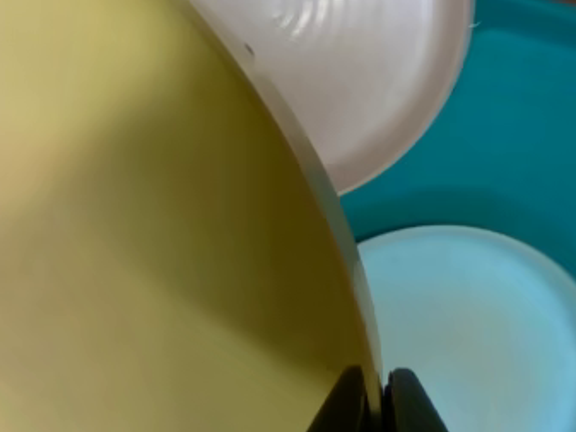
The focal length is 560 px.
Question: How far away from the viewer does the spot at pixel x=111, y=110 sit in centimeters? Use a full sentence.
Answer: The depth at the spot at pixel x=111, y=110 is 11.5 cm.

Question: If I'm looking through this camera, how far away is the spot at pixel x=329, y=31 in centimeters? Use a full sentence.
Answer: Along the camera's viewing axis, the spot at pixel x=329, y=31 is 25.7 cm out.

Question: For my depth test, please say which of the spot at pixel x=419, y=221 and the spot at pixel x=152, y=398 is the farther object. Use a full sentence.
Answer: In this photo, of the spot at pixel x=419, y=221 and the spot at pixel x=152, y=398, the more distant one is the spot at pixel x=419, y=221.

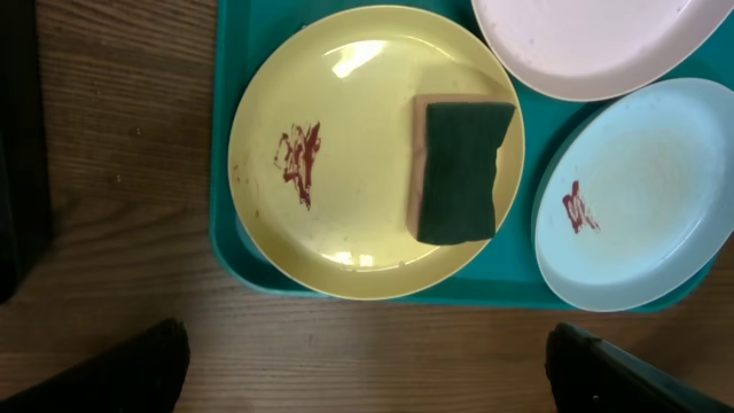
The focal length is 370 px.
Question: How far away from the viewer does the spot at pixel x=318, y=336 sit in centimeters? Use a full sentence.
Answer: The depth at the spot at pixel x=318, y=336 is 29.4 cm.

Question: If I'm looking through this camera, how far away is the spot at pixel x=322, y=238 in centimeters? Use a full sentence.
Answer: Along the camera's viewing axis, the spot at pixel x=322, y=238 is 26.1 cm out.

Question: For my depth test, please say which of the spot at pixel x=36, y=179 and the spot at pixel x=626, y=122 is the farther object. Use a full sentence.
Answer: In this photo, of the spot at pixel x=36, y=179 and the spot at pixel x=626, y=122, the more distant one is the spot at pixel x=626, y=122.

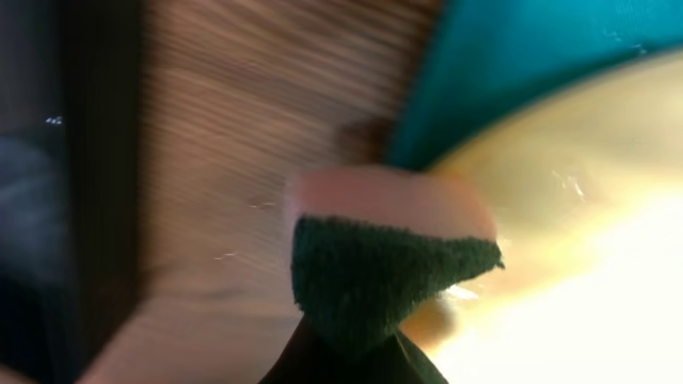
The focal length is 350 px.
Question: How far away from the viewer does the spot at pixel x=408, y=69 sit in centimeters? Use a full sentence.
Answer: The depth at the spot at pixel x=408, y=69 is 9.8 cm.

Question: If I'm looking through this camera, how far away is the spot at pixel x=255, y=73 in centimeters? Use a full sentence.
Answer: Along the camera's viewing axis, the spot at pixel x=255, y=73 is 11.0 cm out.

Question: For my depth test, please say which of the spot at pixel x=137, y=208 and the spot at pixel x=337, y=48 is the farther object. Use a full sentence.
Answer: In this photo, of the spot at pixel x=137, y=208 and the spot at pixel x=337, y=48, the more distant one is the spot at pixel x=137, y=208.

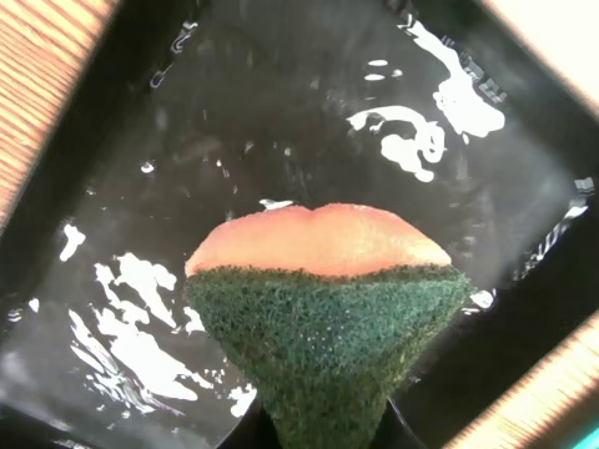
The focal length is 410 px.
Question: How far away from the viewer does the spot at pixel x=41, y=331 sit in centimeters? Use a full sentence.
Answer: The depth at the spot at pixel x=41, y=331 is 19.2 cm.

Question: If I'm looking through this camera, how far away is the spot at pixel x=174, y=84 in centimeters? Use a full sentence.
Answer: Along the camera's viewing axis, the spot at pixel x=174, y=84 is 15.3 cm out.

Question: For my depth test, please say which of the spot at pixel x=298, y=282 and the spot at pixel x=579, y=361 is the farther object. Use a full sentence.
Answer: In this photo, of the spot at pixel x=298, y=282 and the spot at pixel x=579, y=361, the more distant one is the spot at pixel x=579, y=361.

